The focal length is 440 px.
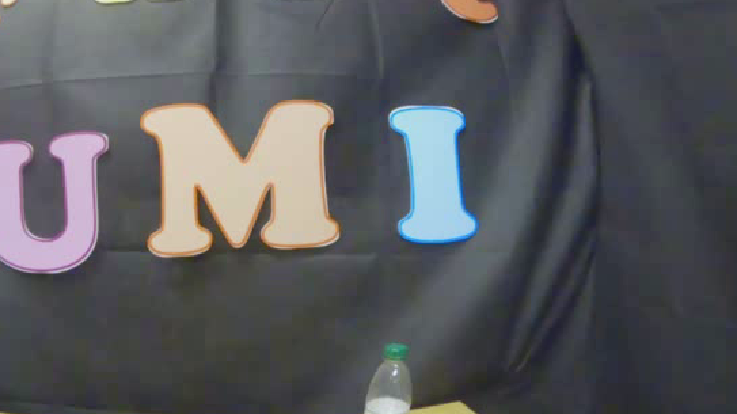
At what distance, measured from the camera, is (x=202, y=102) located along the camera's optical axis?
750 mm

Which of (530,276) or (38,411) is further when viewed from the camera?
(530,276)

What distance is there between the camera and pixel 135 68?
716 mm

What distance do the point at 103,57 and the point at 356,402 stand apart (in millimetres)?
916

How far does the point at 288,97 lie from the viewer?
2.608 ft

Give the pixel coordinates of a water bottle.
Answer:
(386, 401)

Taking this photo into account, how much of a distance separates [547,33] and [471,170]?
50.8cm

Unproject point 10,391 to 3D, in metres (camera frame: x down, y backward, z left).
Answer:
(0.421, -0.594, 0.685)

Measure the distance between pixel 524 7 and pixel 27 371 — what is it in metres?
1.47

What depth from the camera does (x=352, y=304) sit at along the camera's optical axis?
2.640 feet

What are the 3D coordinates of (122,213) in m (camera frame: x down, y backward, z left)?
(0.006, -0.694, 0.425)

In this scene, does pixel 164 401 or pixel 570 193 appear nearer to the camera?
pixel 164 401

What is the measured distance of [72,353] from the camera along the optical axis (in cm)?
64.6

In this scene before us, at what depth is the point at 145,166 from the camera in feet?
2.33

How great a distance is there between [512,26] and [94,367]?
4.086ft

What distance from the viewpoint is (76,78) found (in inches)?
26.89

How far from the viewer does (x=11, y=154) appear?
0.63 meters
